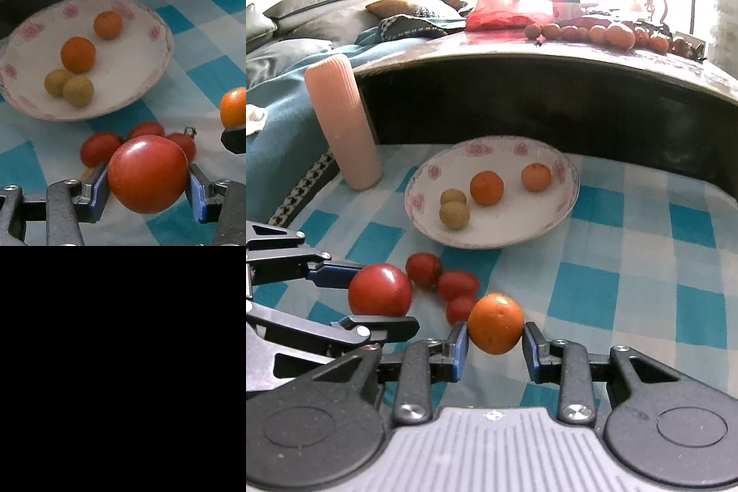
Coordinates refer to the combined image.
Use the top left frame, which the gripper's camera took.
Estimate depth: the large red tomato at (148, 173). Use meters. 0.125 meters
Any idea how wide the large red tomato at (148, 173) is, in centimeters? 4.0 centimeters
